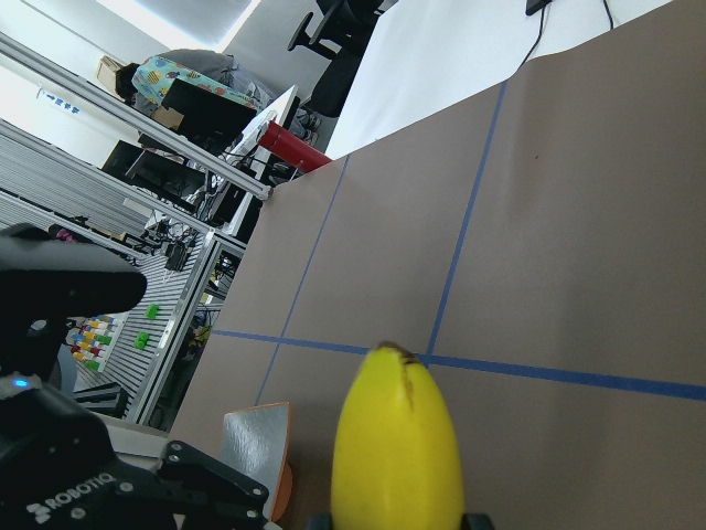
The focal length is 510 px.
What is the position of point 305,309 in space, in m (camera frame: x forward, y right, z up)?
(0.899, -0.085, -0.082)

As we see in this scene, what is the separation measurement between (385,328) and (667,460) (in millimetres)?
378

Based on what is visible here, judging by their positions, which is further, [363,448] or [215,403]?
[215,403]

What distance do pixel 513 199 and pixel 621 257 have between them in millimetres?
166

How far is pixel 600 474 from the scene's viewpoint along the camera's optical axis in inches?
15.01

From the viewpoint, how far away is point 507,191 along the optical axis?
0.601 m

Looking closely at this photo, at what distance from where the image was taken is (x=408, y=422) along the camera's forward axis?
145 millimetres

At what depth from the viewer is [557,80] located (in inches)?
24.19

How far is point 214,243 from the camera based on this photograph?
6.112 feet

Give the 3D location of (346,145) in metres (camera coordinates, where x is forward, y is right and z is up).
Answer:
(1.358, -0.017, 0.315)

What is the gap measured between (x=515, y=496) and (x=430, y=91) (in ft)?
2.912

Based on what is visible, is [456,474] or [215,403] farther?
[215,403]

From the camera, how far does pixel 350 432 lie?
0.154 metres

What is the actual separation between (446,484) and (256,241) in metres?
1.171

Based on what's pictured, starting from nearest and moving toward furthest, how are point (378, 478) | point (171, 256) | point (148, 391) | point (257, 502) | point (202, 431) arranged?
point (378, 478) < point (257, 502) < point (202, 431) < point (148, 391) < point (171, 256)

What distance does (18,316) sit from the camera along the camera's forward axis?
0.703 ft

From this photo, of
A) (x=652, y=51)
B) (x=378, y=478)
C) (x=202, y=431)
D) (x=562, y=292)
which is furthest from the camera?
(x=202, y=431)

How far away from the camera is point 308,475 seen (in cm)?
67.8

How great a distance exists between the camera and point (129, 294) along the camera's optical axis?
24.2 centimetres

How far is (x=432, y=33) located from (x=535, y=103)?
70.3 cm

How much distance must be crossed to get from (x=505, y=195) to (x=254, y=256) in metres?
0.770

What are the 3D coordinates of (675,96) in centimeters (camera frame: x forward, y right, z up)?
(47.0, 29.9, 15.5)

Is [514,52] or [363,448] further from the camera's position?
[514,52]
